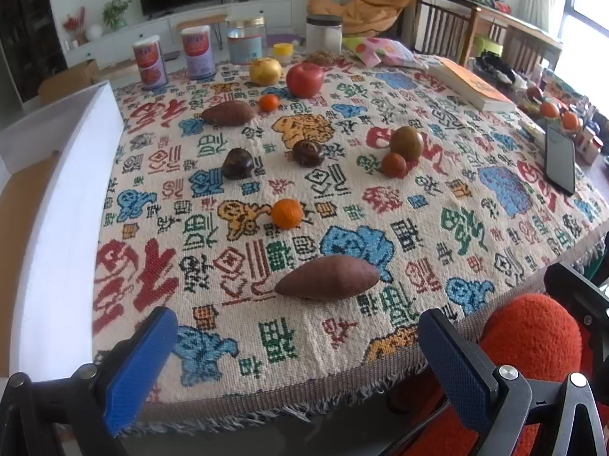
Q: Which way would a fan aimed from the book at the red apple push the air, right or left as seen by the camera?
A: left
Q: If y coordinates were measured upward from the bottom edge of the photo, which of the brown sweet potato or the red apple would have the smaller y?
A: the brown sweet potato
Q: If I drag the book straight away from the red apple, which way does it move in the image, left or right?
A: right
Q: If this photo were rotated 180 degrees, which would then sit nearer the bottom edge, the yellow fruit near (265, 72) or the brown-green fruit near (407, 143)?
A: the yellow fruit
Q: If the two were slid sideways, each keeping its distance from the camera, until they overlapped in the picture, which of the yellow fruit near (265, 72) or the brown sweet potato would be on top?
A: the brown sweet potato
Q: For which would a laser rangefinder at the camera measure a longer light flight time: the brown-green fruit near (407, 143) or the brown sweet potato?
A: the brown-green fruit
